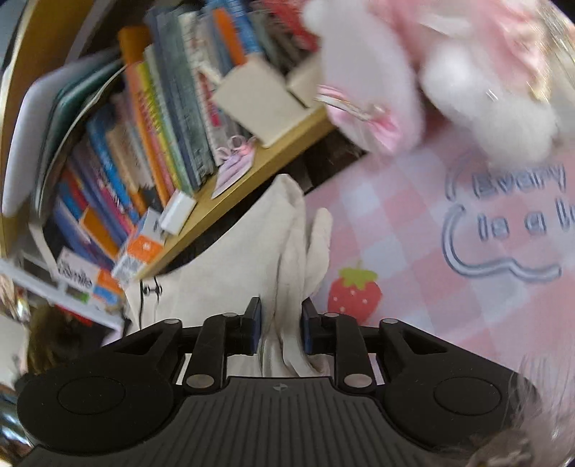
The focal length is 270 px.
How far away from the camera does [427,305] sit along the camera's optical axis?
119mm

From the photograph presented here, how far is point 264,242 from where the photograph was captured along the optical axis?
0.169 meters

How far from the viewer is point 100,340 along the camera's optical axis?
59.7 cm

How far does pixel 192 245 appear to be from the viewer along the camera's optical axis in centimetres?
32.5

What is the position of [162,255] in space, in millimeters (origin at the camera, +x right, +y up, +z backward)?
(-158, -21, -340)

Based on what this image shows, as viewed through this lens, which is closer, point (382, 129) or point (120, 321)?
point (382, 129)

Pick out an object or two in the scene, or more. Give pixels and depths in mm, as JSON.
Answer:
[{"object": "plush toy", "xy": [449, 65], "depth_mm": 87}]

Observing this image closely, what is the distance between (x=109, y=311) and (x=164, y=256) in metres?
0.302

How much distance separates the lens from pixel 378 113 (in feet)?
0.458

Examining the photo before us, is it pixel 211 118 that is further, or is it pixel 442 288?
pixel 211 118

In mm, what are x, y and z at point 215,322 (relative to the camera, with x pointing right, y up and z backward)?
(-22, -29, -89)

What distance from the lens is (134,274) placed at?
0.385 metres

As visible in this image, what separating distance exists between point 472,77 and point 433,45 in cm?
2.5

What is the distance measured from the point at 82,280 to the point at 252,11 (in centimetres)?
48.8

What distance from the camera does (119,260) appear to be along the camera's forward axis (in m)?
0.375

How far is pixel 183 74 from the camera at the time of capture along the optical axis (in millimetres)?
221

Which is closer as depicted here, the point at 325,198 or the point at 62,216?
the point at 325,198

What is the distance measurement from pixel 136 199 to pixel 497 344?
1.366 feet
